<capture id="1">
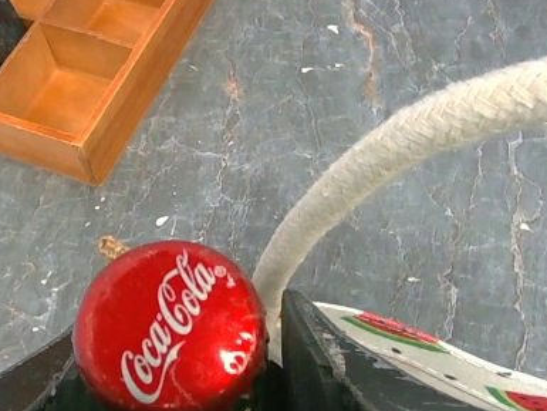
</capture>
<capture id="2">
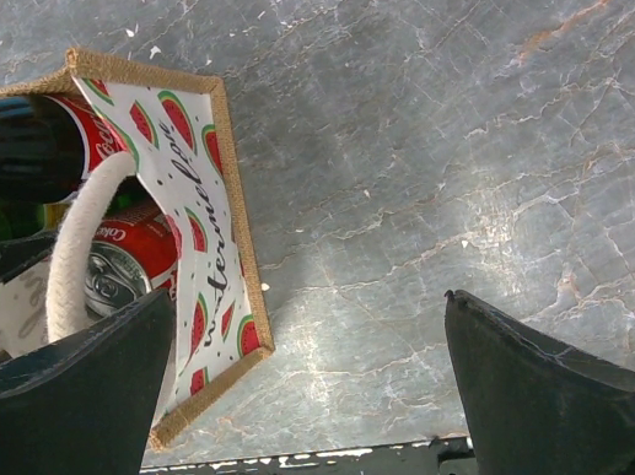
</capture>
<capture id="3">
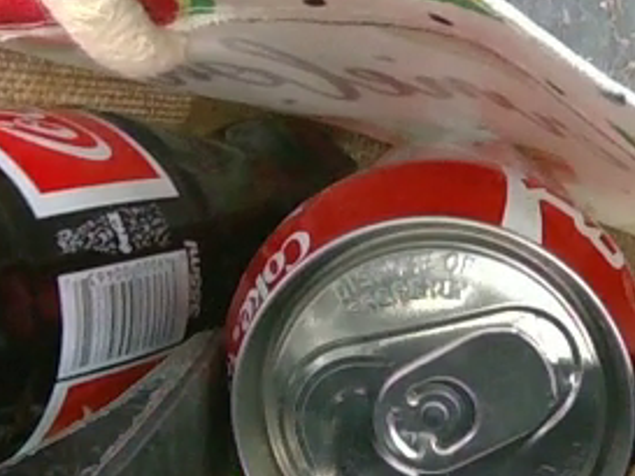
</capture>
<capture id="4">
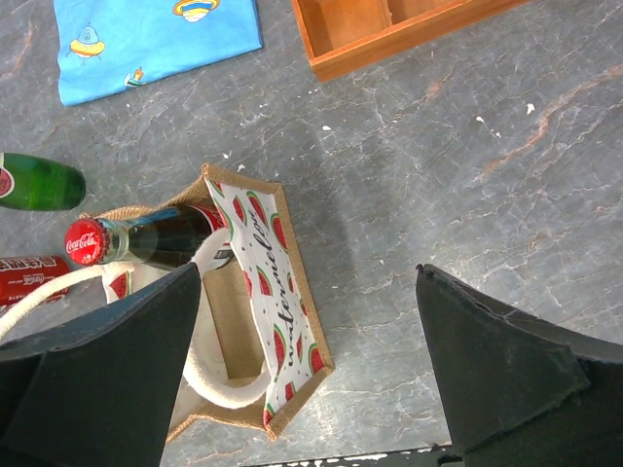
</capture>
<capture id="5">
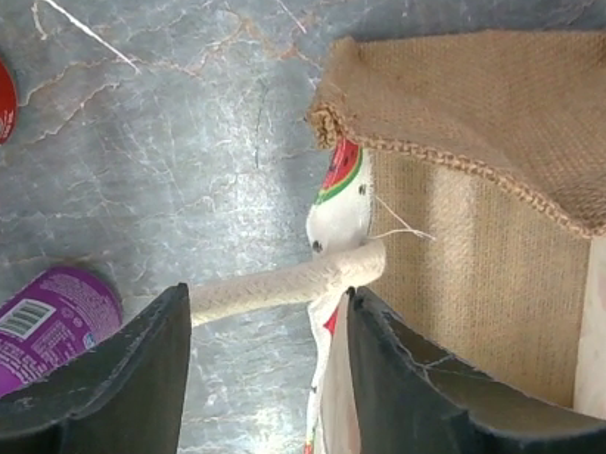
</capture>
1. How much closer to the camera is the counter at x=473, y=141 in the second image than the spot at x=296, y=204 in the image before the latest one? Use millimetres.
102 mm.
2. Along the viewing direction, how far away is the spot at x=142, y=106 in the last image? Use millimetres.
304 mm.
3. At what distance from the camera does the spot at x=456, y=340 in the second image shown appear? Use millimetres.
137 mm.
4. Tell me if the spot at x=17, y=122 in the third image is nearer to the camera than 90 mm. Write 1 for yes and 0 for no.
0
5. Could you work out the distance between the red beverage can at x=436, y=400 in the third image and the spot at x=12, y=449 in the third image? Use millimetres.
56 mm.
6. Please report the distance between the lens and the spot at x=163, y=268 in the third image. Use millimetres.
148 mm.
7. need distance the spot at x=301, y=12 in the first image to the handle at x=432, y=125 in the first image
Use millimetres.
392 mm.
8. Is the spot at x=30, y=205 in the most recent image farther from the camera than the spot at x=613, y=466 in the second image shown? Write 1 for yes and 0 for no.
1
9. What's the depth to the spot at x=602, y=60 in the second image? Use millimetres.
307 mm.
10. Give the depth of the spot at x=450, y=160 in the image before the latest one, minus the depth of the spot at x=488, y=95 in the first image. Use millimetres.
310 mm.
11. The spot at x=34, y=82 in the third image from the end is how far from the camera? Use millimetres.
172 mm.
